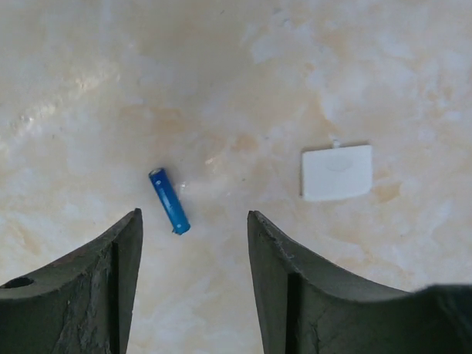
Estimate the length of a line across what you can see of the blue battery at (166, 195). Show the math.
Actual size ≈ 4.4 cm
Endpoints: (155, 169), (183, 232)
Size in the image = √((183 - 155)² + (232 - 169)²) = 69 px
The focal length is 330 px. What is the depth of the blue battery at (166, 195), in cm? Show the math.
Distance from the camera = focal length × actual size / size in the image = 330 × 4.4 / 69 = 21.0 cm
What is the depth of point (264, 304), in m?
0.108
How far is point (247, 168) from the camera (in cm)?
21.2
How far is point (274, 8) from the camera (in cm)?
18.6
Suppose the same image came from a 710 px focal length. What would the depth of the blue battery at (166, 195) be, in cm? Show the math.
Distance from the camera = focal length × actual size / size in the image = 710 × 4.4 / 69 = 45.3 cm
